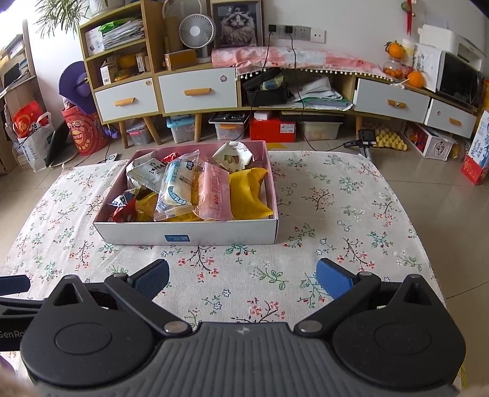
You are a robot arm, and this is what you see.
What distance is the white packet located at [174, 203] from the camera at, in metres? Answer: about 0.261 metres
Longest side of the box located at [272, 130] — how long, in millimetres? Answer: about 224 millimetres
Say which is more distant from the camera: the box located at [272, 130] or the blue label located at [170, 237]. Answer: the box
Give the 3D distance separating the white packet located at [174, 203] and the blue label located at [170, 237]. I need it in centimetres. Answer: about 4.6 centimetres
